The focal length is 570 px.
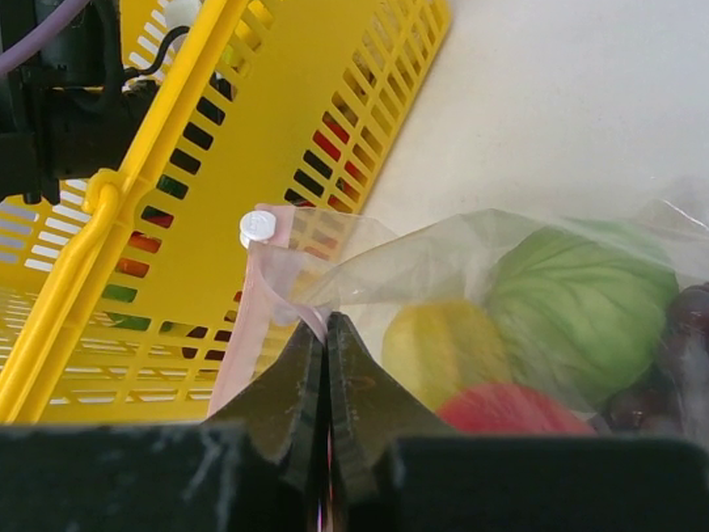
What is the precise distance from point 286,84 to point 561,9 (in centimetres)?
24.7

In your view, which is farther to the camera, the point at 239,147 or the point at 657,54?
the point at 657,54

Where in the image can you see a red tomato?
(515, 408)

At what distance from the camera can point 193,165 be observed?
1.035 ft

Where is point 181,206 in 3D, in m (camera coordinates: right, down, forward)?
(-0.098, -0.034, 0.312)

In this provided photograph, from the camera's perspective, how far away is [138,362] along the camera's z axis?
32.6cm

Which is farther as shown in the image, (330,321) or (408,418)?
(330,321)

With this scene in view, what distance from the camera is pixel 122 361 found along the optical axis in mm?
315

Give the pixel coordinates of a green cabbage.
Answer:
[578,307]

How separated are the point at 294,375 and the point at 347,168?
14.43 inches

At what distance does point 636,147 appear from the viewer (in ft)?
1.29

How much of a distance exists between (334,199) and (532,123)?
0.16 m

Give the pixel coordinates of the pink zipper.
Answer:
[253, 319]

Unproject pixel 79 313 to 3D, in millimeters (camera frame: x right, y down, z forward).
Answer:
(-137, 23, 273)

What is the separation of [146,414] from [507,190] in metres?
0.30

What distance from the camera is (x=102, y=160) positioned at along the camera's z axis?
34.3cm

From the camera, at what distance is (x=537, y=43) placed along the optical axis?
1.482 feet

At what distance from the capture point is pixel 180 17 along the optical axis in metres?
0.38

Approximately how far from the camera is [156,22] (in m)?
0.54

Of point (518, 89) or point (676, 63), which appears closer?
point (676, 63)

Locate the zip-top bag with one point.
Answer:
(561, 233)
